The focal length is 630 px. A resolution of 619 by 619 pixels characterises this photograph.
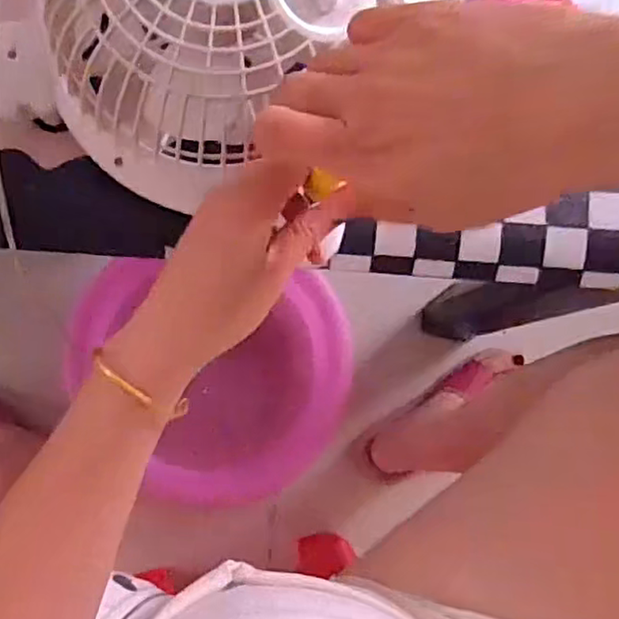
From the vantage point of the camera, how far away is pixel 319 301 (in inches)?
31.55

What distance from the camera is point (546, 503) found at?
530 millimetres

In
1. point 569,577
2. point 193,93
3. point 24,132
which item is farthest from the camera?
point 569,577

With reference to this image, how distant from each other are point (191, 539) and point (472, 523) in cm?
41.2

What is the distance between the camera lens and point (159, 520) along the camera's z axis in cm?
81.6

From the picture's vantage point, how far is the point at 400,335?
2.933 ft

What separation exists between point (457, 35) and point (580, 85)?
44mm

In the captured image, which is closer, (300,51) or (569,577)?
(300,51)

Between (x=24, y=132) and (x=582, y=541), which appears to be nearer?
(x=24, y=132)

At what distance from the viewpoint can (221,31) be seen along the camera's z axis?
30.3 centimetres

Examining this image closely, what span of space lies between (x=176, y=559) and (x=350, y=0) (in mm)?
718

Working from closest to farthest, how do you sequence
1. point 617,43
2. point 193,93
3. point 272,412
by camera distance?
point 617,43, point 193,93, point 272,412

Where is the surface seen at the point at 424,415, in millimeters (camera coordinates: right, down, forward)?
(127, 127, 785)

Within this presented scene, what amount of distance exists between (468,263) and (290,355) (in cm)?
39.6

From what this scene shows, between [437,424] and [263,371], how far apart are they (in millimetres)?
219

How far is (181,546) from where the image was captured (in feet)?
2.668

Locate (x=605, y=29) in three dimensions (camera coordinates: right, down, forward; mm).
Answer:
(90, -89, 228)

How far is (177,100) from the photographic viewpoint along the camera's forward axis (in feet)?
1.040

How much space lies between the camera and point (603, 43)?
229mm

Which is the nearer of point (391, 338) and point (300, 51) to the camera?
point (300, 51)

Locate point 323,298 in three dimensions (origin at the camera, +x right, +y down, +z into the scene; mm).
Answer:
(9, -13, 800)

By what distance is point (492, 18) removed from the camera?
0.240 metres

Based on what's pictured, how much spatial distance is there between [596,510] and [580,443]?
0.049m
